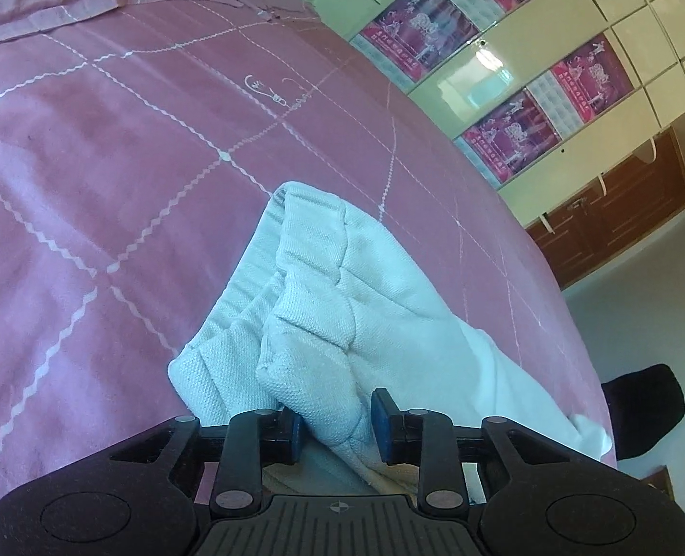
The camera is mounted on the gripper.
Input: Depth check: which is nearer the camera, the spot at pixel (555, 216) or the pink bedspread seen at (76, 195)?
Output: the pink bedspread seen at (76, 195)
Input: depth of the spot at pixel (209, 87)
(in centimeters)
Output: about 29.3 centimeters
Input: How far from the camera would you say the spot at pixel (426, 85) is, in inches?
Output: about 62.8 inches
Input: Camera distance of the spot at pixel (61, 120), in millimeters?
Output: about 152 millimeters
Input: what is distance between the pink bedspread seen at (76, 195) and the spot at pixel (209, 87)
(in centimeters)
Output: about 20.8 centimeters
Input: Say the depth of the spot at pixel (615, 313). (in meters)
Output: about 2.362 meters
